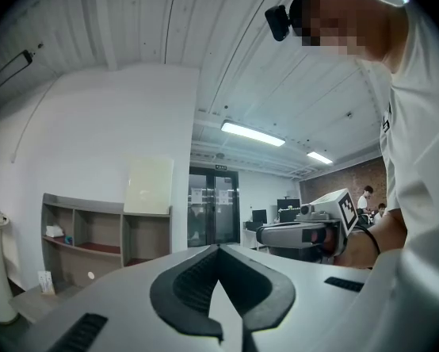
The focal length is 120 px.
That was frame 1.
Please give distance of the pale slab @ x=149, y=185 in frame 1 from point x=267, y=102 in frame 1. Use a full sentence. The distance from the pale slab @ x=149, y=185 in frame 1 to point x=267, y=102 in frame 1 is 6.5 ft.
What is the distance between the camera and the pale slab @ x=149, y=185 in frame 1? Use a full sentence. Measured from the camera, the pale slab @ x=149, y=185 in frame 1 is 2.0 ft away.
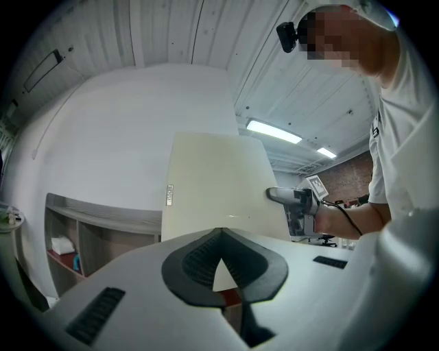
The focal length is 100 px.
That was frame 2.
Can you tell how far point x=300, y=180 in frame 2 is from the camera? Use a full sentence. From where the picture was taken, point x=300, y=180 in frame 2 is about 14.3 ft away.
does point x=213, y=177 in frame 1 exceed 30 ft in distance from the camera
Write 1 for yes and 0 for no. 0
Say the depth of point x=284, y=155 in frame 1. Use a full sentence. In camera coordinates, point x=284, y=155 in frame 1 has a depth of 10.7 ft.
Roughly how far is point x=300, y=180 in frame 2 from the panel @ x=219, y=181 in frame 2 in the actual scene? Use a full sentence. The 3D distance between point x=300, y=180 in frame 2 and the panel @ x=219, y=181 in frame 2 comes to 18.8 ft.
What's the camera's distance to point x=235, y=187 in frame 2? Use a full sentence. The range from the camera to point x=235, y=187 in frame 2 is 0.7 ft.
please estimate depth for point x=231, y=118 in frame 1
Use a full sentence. The distance between the lens and point x=231, y=118 in frame 1 is 6.7 ft.
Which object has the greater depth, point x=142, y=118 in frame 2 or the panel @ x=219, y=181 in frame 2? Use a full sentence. Depth comparison of point x=142, y=118 in frame 2 and the panel @ x=219, y=181 in frame 2: the farther is point x=142, y=118 in frame 2.
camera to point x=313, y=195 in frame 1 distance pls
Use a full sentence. The distance from the camera to point x=313, y=195 in frame 1 is 13.6 ft.
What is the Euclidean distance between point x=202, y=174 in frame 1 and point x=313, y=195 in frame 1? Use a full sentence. The 3D distance between point x=202, y=174 in frame 1 and point x=313, y=195 in frame 1 comes to 14.7 ft.
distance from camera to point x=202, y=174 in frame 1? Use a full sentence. From the lens, point x=202, y=174 in frame 1 is about 12.5 ft away.
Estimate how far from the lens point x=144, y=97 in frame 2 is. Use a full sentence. Point x=144, y=97 in frame 2 lies at roughly 1.8 ft from the camera.
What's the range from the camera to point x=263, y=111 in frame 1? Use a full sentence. In camera coordinates, point x=263, y=111 in frame 1 has a depth of 6.1 ft.
